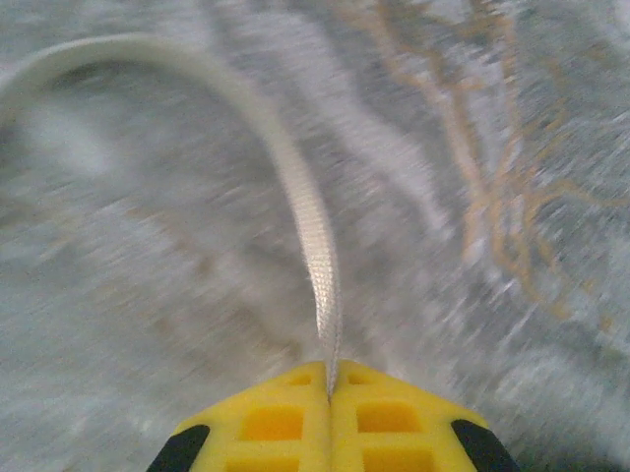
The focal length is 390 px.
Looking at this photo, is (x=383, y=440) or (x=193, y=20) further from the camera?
(x=193, y=20)

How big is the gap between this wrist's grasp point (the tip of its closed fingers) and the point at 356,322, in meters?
0.018

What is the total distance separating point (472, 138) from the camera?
9.9cm

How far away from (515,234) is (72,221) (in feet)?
0.374

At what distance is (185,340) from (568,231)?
0.108 metres

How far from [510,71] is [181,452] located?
0.109m

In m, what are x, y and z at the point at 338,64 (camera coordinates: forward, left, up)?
(0.093, -0.004, 0.042)

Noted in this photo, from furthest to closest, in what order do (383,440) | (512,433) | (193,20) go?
(512,433)
(193,20)
(383,440)

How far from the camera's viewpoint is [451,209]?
10.1 centimetres

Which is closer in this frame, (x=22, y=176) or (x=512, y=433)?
(x=22, y=176)

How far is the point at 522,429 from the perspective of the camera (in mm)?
114

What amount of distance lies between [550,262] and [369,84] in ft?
0.227

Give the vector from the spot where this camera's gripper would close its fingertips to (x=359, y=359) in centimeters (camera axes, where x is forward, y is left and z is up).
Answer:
(1.3, -1.0, 0.1)

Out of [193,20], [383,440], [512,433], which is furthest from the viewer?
[512,433]

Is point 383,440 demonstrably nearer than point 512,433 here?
Yes

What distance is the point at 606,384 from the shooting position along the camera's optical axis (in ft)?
0.374

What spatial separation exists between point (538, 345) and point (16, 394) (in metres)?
0.142

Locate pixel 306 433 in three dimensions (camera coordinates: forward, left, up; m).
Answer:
(0.060, 0.002, -0.031)

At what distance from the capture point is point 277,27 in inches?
3.58

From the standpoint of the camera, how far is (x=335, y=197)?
9.8 cm

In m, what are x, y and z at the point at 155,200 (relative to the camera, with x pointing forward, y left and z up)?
(0.095, 0.041, 0.009)

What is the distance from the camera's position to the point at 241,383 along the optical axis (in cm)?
10.4

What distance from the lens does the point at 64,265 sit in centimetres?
9.5

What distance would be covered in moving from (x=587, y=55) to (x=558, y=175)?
31 mm

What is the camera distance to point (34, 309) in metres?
0.096

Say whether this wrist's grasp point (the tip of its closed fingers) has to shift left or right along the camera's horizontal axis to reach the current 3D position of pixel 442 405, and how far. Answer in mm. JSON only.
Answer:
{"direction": "right", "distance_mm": 20}

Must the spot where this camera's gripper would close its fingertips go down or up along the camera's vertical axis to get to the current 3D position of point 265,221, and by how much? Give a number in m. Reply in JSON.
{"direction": "up", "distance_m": 0.039}
